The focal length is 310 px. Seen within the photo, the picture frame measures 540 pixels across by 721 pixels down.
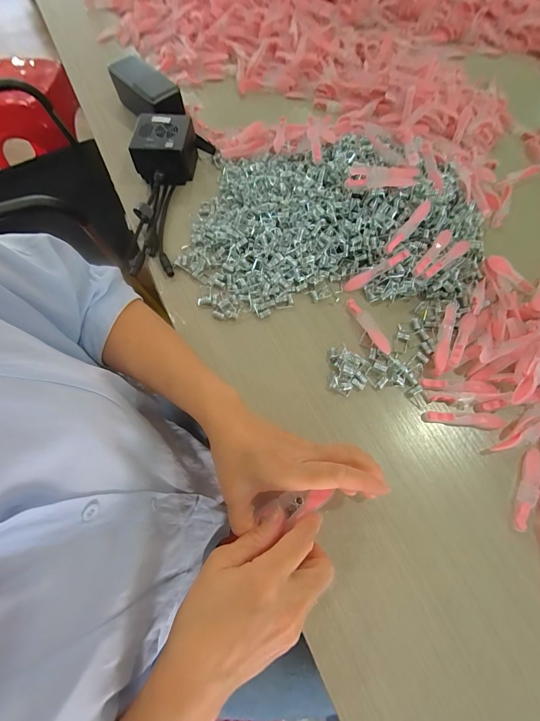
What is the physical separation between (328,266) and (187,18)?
600mm

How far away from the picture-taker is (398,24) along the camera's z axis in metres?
0.587

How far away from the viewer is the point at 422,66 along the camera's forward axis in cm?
48.5

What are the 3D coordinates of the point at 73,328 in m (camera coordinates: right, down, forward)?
(-0.175, -0.028, 0.276)

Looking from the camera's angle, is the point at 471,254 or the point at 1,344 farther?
the point at 471,254

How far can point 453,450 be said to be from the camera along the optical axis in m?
0.302

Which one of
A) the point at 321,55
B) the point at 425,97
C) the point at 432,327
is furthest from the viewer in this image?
the point at 321,55

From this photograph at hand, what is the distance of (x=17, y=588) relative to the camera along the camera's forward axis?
0.163 m

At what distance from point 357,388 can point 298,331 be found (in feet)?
0.299

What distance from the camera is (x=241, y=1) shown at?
584 millimetres

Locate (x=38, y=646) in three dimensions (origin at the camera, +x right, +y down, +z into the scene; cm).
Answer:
(-11.6, 14.4, 15.6)

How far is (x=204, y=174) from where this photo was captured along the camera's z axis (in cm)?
46.5

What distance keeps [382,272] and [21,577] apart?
0.395 meters

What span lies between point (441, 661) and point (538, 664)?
0.236ft

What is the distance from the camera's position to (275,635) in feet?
0.615

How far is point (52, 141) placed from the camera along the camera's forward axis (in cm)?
106.1

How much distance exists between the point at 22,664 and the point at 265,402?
0.757 ft

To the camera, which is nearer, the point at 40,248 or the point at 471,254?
the point at 40,248

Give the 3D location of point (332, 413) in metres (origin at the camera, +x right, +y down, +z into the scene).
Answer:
(0.064, 0.054, 0.317)

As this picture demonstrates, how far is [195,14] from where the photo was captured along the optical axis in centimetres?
57.5

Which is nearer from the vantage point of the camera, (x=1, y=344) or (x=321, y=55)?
(x=1, y=344)

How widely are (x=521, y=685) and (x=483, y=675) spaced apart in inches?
1.04

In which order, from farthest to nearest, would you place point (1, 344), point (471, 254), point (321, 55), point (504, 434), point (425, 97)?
1. point (321, 55)
2. point (425, 97)
3. point (471, 254)
4. point (504, 434)
5. point (1, 344)
